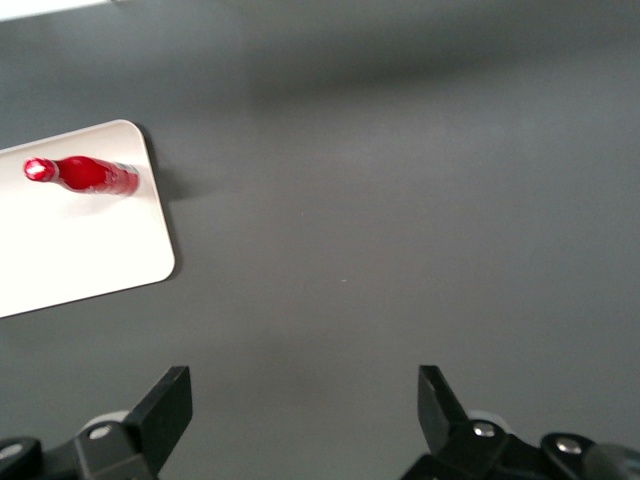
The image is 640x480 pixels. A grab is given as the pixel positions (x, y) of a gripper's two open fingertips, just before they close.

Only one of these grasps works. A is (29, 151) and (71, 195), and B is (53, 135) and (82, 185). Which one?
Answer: A

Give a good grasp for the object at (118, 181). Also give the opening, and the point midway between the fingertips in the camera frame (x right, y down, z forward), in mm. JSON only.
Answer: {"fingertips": [[47, 199], [63, 146]], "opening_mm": 70, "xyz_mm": [-340, -85, 483]}

